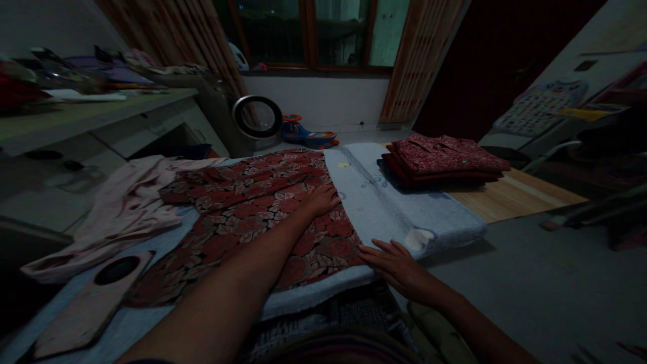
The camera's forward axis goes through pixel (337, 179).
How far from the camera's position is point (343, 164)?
2.257 ft

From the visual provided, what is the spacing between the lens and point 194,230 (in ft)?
1.255

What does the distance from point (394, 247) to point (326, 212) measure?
196 millimetres

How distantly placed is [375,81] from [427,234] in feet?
7.901

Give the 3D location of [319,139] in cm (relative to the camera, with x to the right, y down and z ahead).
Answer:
(-21.1, -62.3, 185.9)

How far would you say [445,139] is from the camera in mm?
548

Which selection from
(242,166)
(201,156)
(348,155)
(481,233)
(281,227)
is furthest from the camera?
(201,156)

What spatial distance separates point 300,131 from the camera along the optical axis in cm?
187.5

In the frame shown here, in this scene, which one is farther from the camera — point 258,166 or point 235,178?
point 258,166

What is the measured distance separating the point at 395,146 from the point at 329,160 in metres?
0.311

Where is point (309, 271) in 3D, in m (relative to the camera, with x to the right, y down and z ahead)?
(-0.055, 0.243, 0.310)

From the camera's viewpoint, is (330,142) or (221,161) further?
(330,142)

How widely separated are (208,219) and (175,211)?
10.5 cm

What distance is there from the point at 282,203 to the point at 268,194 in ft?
0.225

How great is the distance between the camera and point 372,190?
1.741 feet

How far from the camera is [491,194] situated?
51.0 centimetres

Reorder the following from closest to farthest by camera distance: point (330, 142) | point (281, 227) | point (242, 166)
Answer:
point (281, 227) < point (242, 166) < point (330, 142)

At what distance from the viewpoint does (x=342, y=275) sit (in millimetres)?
309

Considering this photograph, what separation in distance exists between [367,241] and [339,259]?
0.277 ft

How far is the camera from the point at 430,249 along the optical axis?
386 millimetres

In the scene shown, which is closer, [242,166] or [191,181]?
[191,181]

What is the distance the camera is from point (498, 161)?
0.437 metres

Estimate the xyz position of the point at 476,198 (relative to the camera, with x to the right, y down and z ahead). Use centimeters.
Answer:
(43.7, 7.7, 48.9)
